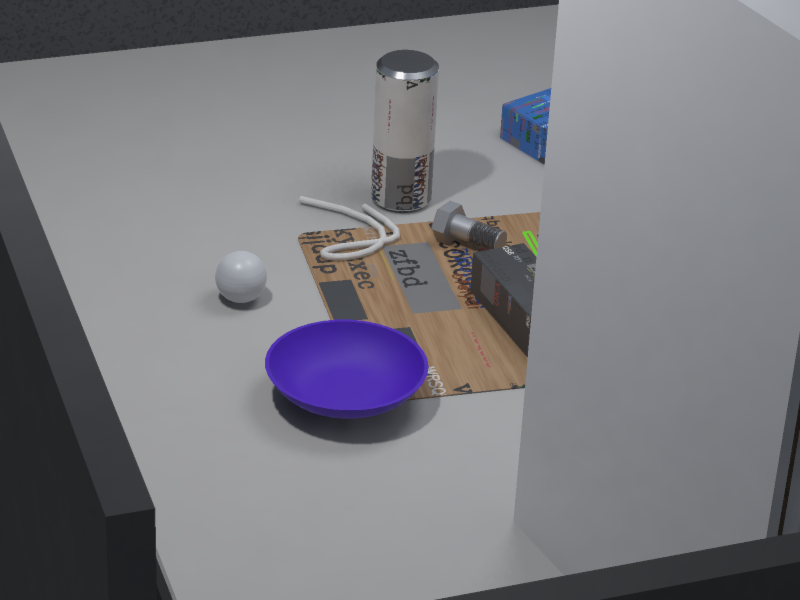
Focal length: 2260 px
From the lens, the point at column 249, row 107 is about 2.10 meters away.
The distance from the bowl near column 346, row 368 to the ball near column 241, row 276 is 0.12 meters.
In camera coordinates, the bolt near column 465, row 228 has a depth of 1.89 meters.
